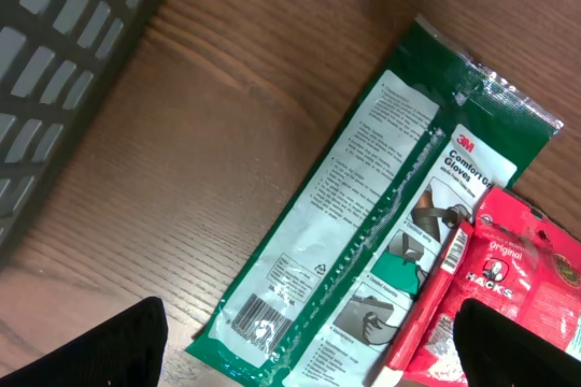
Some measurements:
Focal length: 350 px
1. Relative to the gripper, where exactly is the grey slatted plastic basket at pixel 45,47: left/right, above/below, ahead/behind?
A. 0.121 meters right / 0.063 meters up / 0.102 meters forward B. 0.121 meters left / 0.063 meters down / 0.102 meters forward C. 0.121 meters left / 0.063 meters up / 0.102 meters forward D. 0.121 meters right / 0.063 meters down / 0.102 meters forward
C
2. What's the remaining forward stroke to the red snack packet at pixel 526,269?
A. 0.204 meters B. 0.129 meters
B
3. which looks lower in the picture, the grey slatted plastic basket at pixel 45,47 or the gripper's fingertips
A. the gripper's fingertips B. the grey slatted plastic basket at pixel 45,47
A
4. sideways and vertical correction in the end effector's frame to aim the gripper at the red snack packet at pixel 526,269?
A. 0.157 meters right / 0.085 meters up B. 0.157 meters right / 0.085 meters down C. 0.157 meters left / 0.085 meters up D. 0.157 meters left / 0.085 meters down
B
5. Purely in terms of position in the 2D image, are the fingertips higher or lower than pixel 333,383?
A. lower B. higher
B
